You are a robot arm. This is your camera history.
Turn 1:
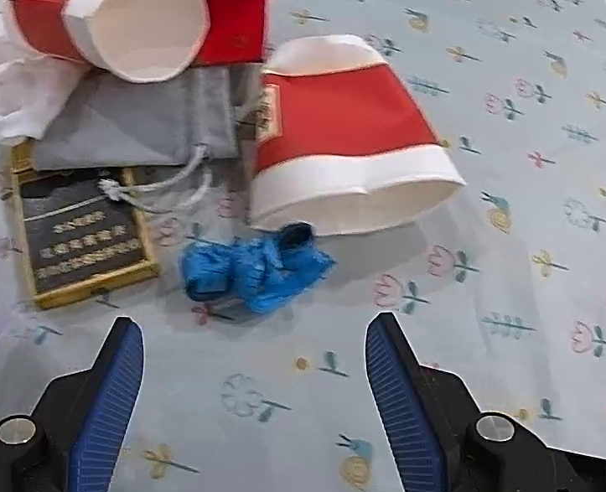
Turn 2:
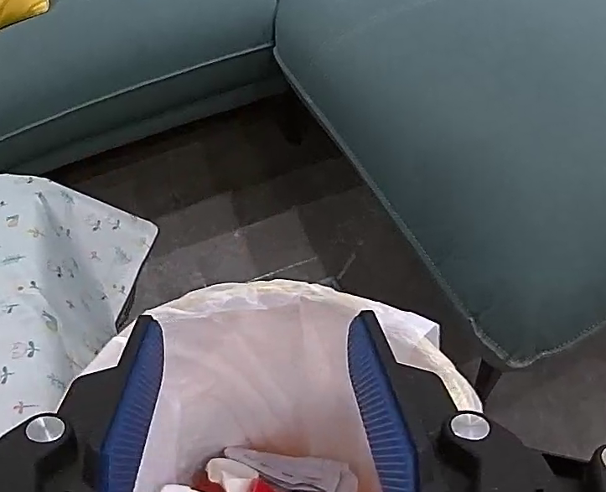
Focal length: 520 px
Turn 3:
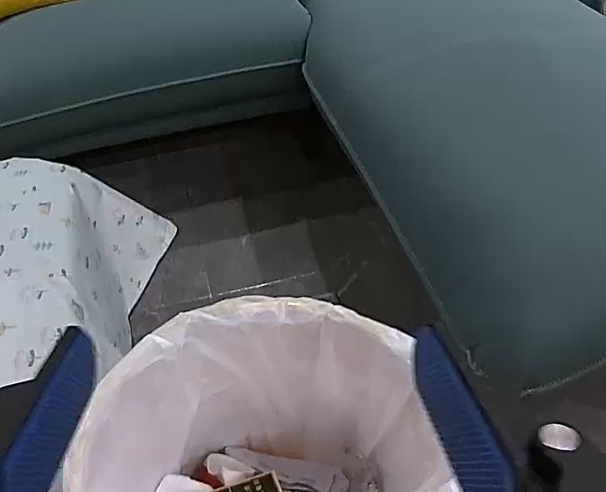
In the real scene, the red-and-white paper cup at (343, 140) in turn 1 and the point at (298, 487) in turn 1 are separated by 5.4 in, point to point.
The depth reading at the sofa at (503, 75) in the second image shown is 23.3 in.
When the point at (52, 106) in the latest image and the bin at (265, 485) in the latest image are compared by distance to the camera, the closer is the bin at (265, 485) in the latest image.
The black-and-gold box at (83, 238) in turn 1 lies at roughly 8.1 in from the camera.
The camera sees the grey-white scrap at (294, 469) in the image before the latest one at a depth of 17.0 in.
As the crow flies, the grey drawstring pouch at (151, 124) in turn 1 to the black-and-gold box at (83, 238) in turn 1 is 2.4 in.
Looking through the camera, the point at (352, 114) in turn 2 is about 26.4 in away.
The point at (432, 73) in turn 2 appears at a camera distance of 24.1 in.
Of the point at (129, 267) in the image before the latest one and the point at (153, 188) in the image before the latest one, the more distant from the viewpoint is the point at (153, 188) in the image before the latest one.
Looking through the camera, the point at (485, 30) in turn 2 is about 26.1 in away.
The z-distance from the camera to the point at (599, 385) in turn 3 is 31.9 in.
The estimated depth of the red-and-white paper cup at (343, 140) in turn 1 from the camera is 8.3 in.
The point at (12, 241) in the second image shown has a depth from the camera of 16.8 in.
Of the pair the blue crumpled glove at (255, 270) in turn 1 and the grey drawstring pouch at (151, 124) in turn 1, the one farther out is the grey drawstring pouch.
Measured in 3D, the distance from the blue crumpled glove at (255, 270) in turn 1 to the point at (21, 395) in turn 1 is 4.3 in.
